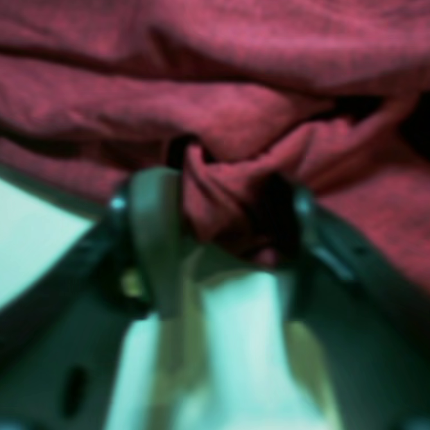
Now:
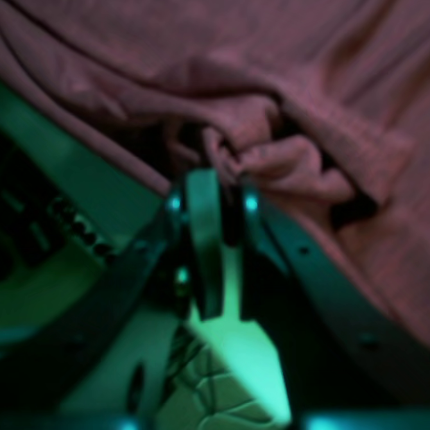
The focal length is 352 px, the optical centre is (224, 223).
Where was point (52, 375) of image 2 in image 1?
on the gripper
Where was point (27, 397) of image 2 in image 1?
on the gripper
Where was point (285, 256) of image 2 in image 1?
on the gripper
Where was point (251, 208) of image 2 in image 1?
on the gripper
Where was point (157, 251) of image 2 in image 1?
on the gripper
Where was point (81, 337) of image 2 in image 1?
on the gripper
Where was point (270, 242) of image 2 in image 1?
on the gripper
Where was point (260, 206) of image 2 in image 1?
on the gripper
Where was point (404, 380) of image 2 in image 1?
on the gripper
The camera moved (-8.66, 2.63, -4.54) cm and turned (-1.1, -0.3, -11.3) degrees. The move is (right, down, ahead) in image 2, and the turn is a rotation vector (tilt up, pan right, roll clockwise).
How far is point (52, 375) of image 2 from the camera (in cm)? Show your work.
Match in image 1: it moves with the camera, so can't triangulate
Estimated depth: about 5.1 cm
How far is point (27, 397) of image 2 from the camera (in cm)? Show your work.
Match in image 1: it moves with the camera, so can't triangulate
Estimated depth: about 4.7 cm
